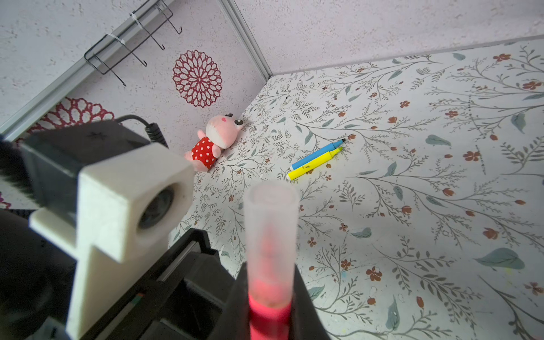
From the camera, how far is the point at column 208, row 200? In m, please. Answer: About 0.519 m from the camera.
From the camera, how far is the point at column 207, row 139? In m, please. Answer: About 0.580 m from the camera.
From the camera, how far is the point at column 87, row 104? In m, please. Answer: About 0.490 m from the camera.
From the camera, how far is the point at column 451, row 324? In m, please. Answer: About 0.189 m from the camera.
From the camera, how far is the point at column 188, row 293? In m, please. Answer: About 0.105 m from the camera.
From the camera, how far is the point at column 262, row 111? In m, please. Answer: About 0.637 m from the camera.
